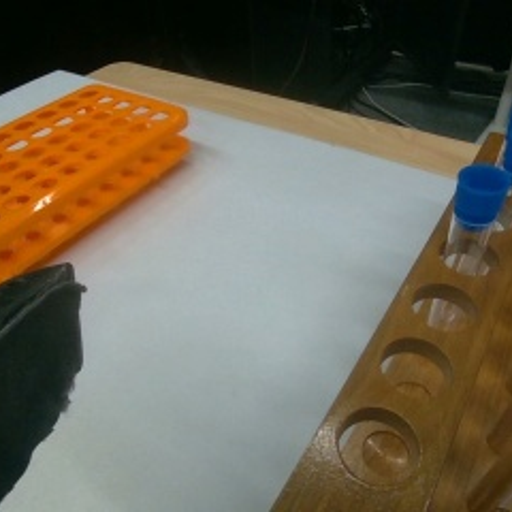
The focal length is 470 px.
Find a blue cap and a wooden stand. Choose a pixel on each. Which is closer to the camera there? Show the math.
Blue cap: pixel (483, 186), depth ≈ 15.7 cm
Wooden stand: pixel (425, 444), depth ≈ 13.1 cm
Comparison: 13.1 < 15.7
Closer to the camera: wooden stand
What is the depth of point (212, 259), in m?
0.32
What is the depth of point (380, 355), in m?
0.15
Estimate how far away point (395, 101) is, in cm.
183.7
